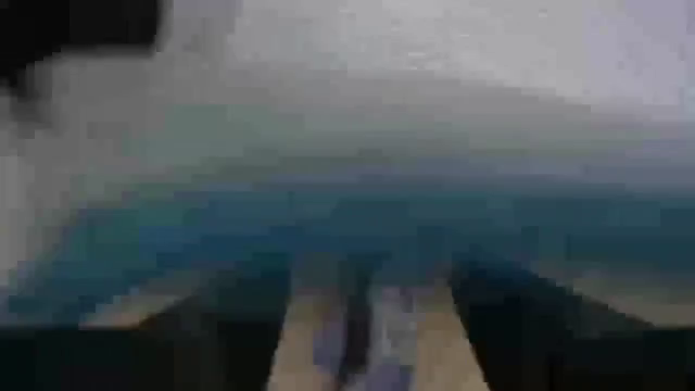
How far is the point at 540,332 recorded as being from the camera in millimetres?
65

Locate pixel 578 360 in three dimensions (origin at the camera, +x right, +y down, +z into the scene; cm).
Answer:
(3.8, 2.7, 5.7)

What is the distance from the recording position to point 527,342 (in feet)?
0.227

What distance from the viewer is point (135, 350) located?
0.116 ft

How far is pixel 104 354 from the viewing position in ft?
0.112

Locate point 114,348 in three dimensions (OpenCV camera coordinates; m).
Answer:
(-0.023, 0.015, 0.034)

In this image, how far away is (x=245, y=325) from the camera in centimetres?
6.7

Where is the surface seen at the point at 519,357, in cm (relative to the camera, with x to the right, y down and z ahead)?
(3.5, 3.3, 7.2)

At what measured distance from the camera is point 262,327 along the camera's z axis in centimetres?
7.6

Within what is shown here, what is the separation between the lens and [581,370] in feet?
0.184

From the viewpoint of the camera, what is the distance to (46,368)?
0.034 meters

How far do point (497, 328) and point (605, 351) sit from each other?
29mm

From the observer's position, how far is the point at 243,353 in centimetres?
6.6
